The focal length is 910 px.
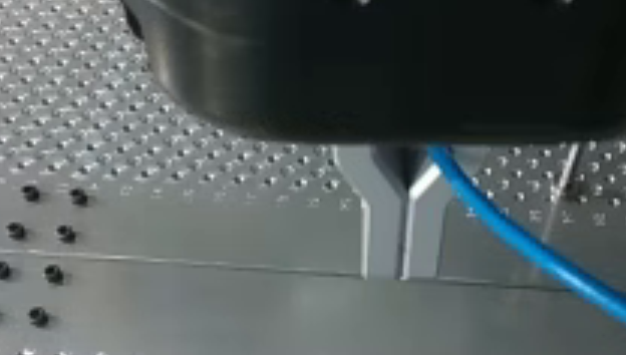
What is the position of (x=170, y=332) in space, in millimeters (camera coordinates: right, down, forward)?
(-80, 87, 510)

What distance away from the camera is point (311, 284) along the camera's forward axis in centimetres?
53.3

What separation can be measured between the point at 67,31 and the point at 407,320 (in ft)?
1.14

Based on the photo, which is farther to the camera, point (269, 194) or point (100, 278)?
point (269, 194)

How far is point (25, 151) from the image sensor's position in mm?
605

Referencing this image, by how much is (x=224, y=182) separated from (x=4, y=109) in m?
0.17

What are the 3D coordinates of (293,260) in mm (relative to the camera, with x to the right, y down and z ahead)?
(-12, 50, 545)

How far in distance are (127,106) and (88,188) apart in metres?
0.08

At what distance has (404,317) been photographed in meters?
0.52

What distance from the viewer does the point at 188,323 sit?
1.688 ft

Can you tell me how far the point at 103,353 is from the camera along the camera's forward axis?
502 mm

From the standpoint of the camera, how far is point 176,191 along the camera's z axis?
0.58 meters

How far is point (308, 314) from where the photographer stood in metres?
0.52

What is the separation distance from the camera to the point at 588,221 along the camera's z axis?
1.859 feet

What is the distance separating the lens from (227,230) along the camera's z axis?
1.841ft

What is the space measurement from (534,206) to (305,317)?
16.7 centimetres

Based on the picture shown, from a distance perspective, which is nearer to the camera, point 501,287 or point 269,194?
point 501,287

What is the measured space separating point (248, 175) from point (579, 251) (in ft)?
0.70

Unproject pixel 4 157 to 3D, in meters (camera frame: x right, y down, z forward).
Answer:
(-0.200, -0.012, 0.601)

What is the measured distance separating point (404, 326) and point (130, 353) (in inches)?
6.02
